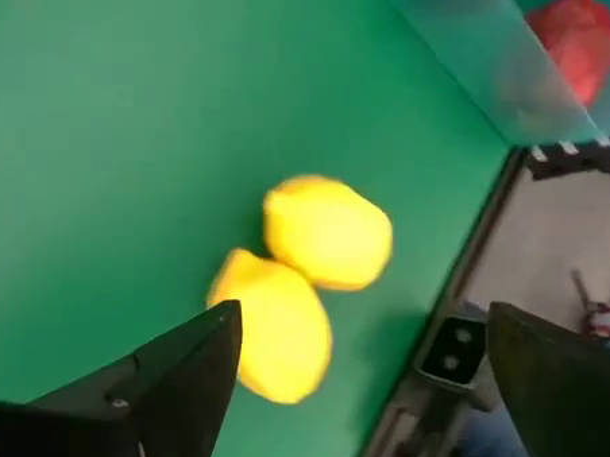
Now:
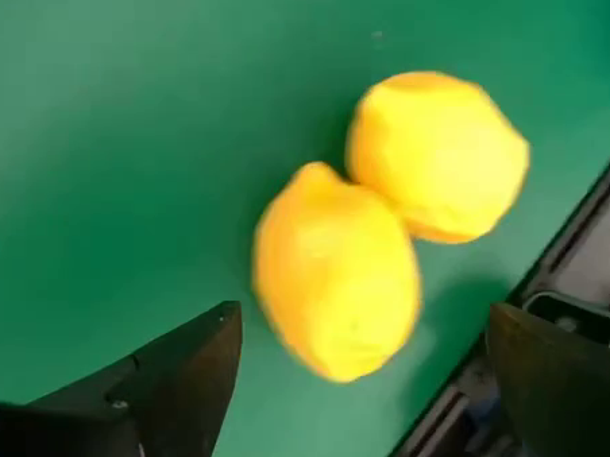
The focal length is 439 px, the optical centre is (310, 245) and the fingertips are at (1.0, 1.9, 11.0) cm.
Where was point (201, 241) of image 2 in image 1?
[165, 316]
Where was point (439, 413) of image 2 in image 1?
[387, 425]
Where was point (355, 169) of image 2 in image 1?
[270, 247]
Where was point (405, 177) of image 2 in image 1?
[299, 250]
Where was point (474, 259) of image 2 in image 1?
[393, 296]
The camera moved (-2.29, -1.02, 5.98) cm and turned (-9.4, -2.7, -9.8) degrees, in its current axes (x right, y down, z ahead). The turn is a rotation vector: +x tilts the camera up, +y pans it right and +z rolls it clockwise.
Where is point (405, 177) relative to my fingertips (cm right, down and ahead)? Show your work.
Match in image 1: (299, 250)
Lens distortion: small
With the camera's turn undone = (299, 250) rotated by (9.4, 2.7, 9.8) degrees = (325, 178)
Disparity in x = 325 - 405 = -80 px
Pixels from centre = 325 - 310 = 15 px
Depth = (focal length * move right - pixels from centre * move ahead) / disparity = (439 * (-2.29) - 15 * 5.98) / (-80) = (-1005.31 - 89.7) / (-80) = -1095.01 / (-80) = 13.7 cm
Right of the camera = (x - centre x) * depth / focal length = (405 - 310) * 13.7 / 439 = 3.0 cm
Down from the camera = (y - centre y) * depth / focal length = (177 - 245) * 13.7 / 439 = -2.1 cm
From the fingertips = (right, down, depth) - fingertips = (3.0, -2.1, 13.7) - (1.0, 1.9, 11.0) = (2.0, -4.0, 2.7) cm
Is that point where the fingertips would close? no
